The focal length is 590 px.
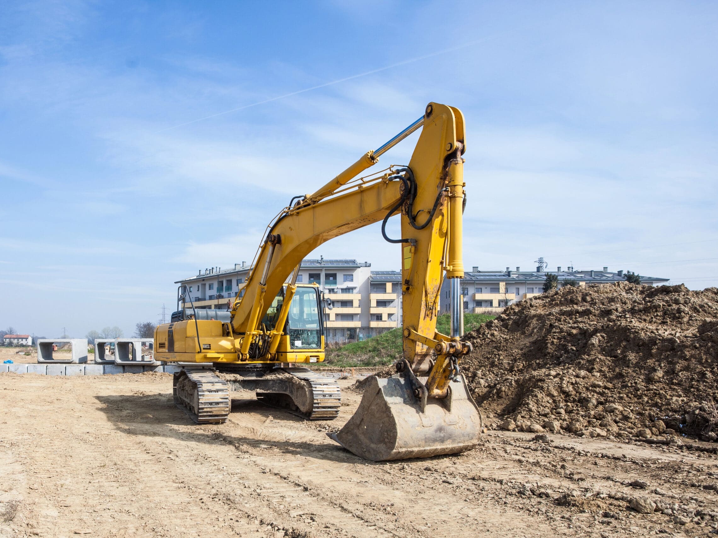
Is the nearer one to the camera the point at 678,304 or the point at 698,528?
the point at 698,528

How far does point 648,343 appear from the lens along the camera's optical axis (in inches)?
438

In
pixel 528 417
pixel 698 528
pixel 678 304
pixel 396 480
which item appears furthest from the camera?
pixel 678 304

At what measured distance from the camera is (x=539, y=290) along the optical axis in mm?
61522

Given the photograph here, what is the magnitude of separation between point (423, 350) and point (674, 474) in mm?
3009

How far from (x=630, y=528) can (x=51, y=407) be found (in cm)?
1185

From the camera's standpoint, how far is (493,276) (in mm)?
62876

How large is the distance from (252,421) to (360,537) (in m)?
6.32

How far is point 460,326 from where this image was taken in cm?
675

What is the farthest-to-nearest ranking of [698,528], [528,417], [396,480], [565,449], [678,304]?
[678,304]
[528,417]
[565,449]
[396,480]
[698,528]

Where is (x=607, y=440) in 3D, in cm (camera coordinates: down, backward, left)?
(251, -870, -365)

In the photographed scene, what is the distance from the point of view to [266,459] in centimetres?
733

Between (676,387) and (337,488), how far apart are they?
6846 millimetres

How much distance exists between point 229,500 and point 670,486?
439 cm

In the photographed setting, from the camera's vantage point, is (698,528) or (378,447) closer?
(698,528)

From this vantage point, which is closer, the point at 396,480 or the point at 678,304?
the point at 396,480

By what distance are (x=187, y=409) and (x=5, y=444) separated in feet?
11.7

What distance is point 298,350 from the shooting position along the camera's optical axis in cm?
1123

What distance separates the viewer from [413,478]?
6.25 m

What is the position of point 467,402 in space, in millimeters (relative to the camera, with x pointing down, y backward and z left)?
(1615, -7143, -1307)

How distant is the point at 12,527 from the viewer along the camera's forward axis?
474 centimetres

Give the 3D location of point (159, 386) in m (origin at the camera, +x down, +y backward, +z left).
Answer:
(3.71, -18.37, 6.27)

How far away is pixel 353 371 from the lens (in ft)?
77.3
